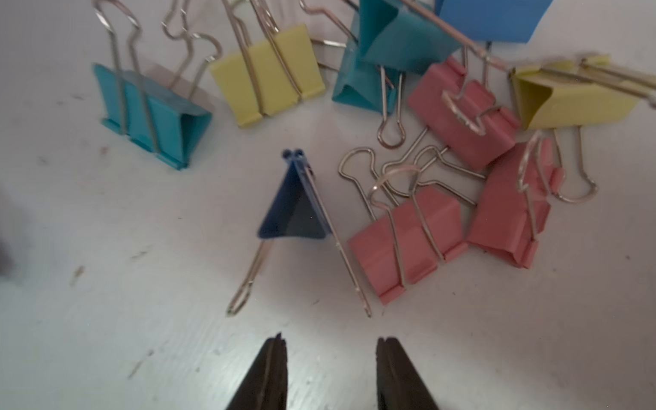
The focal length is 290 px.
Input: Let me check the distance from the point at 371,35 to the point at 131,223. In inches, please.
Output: approx. 5.9 inches
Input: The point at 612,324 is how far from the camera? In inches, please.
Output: approx. 5.5 inches
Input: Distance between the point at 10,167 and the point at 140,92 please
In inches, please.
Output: approx. 3.7 inches
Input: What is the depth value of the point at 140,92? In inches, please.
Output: approx. 5.4 inches
